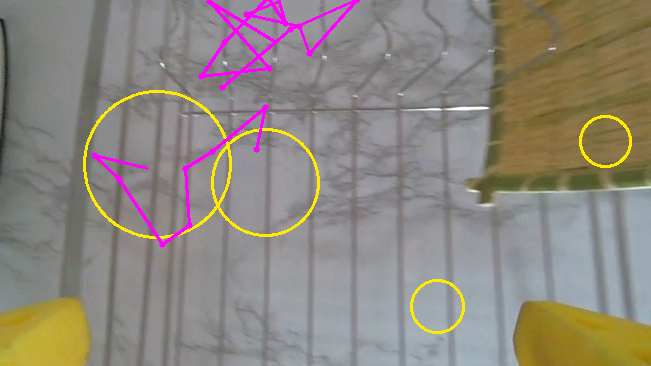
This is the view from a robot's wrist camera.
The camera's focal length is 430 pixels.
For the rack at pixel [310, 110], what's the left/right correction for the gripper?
Right by 0.6cm
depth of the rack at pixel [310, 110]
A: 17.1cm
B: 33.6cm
B
